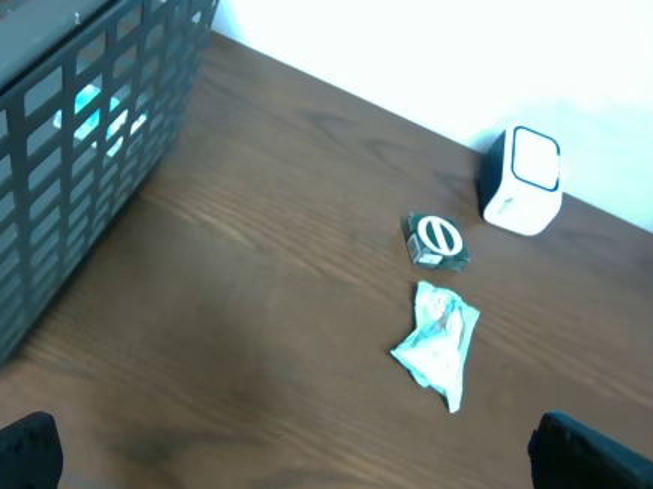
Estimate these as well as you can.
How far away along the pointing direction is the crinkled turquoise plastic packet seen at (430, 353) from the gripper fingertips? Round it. About 12 in, forward only.
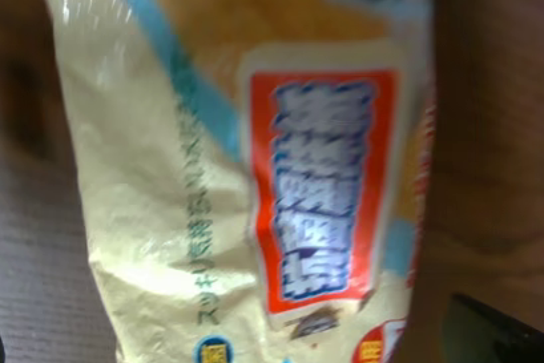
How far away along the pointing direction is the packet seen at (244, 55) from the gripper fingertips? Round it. About 2 in, forward only.
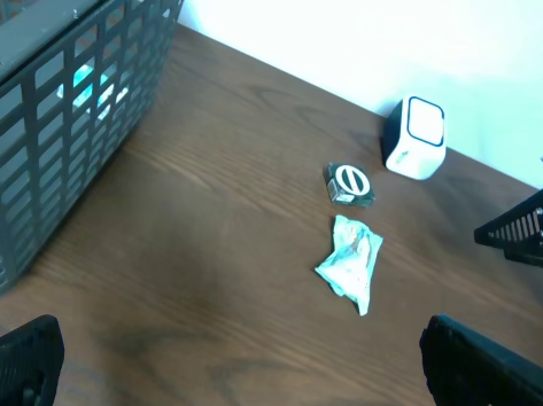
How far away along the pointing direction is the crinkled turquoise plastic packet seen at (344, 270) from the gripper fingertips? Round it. About 12 in, forward only.
